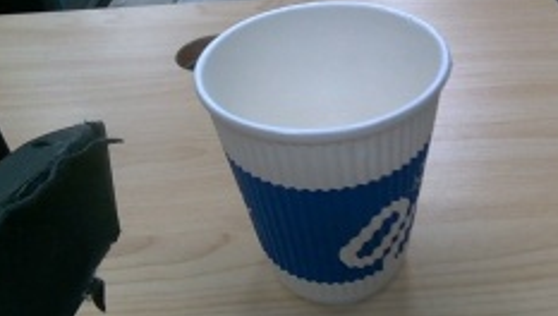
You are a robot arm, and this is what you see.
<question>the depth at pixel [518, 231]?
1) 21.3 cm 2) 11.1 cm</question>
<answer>1)</answer>
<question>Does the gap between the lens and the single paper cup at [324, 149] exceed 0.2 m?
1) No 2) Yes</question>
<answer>1)</answer>
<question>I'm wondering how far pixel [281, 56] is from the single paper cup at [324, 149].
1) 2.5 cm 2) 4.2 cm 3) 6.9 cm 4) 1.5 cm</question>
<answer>3)</answer>
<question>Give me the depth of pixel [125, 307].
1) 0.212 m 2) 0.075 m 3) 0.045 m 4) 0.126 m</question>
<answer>1)</answer>
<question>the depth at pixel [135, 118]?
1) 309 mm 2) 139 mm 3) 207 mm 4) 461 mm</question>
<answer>1)</answer>
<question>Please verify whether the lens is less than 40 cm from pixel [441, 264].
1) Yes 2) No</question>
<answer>1)</answer>
